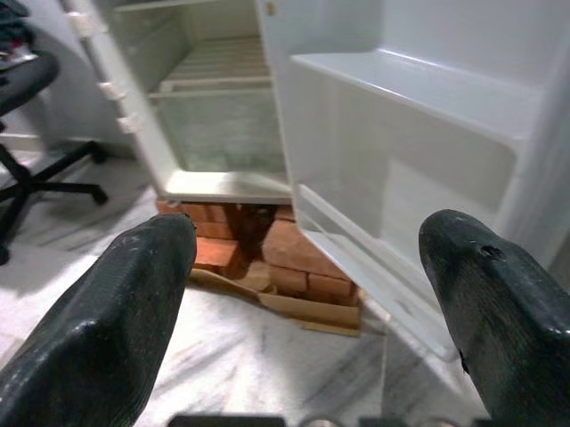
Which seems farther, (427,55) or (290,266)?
(290,266)

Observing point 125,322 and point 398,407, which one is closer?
point 125,322

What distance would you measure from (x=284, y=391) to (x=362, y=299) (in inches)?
11.22

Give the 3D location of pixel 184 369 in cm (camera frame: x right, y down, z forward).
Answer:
(-23.5, 35.6, 83.3)

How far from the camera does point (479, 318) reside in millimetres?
73

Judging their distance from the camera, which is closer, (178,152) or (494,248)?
(494,248)

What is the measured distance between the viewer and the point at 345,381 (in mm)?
768

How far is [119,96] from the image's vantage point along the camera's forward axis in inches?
29.12

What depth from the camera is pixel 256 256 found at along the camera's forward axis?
3.384 ft

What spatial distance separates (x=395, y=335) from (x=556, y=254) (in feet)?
1.95

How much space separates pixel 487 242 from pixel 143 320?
7.1 centimetres

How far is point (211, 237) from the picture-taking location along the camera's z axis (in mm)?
1024

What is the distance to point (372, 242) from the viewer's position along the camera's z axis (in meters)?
0.54

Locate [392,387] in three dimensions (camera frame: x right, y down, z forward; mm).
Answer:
(218, 357, 746)

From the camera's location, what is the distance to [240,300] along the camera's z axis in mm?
942

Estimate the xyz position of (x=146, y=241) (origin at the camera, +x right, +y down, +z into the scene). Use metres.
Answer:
(-0.029, 0.005, 0.074)

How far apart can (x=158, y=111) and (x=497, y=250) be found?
0.89 metres

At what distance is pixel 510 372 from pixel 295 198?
22.71 inches

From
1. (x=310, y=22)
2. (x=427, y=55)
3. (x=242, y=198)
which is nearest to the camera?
(x=427, y=55)

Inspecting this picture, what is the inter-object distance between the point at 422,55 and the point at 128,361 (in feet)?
1.26

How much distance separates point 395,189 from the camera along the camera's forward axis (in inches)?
18.90

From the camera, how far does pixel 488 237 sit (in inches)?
3.04

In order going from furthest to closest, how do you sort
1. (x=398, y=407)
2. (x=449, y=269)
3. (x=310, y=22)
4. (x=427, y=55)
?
1. (x=398, y=407)
2. (x=310, y=22)
3. (x=427, y=55)
4. (x=449, y=269)
